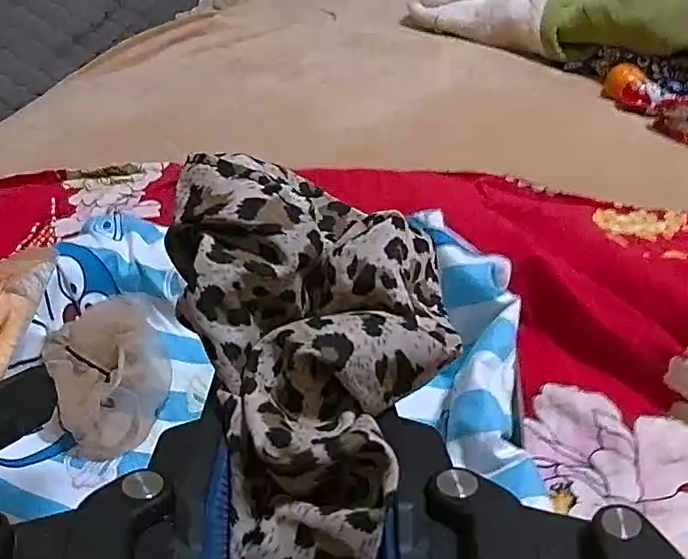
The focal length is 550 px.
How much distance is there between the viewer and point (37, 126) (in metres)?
0.672

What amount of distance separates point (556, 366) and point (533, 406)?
0.111 feet

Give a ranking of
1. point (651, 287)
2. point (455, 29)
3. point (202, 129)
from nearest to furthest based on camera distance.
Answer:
point (651, 287) → point (202, 129) → point (455, 29)

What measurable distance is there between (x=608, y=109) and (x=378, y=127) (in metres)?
0.302

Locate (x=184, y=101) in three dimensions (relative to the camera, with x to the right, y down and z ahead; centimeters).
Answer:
(-21.1, -23.5, 67.6)

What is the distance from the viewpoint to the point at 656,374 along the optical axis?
270 mm

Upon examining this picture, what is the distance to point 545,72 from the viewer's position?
0.714 metres

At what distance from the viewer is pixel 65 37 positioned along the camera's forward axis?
0.893 meters

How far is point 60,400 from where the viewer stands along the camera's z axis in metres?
0.253

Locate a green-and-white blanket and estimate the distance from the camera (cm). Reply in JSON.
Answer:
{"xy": [557, 1], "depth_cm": 71.9}

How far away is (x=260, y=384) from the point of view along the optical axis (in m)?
0.092

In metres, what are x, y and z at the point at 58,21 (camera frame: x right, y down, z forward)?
(-0.552, -0.498, 0.870)

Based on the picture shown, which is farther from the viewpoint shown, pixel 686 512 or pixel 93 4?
pixel 93 4

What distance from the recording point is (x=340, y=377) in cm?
8.9

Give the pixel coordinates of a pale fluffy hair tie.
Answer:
[108, 382]

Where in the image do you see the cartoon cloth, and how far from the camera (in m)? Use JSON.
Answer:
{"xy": [477, 311], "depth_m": 0.278}

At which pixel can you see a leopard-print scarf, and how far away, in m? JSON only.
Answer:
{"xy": [308, 329], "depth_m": 0.095}

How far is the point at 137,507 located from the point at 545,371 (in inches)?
10.69

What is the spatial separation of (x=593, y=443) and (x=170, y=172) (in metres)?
0.423

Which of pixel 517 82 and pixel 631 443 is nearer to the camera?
pixel 631 443

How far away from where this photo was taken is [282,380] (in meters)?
0.092
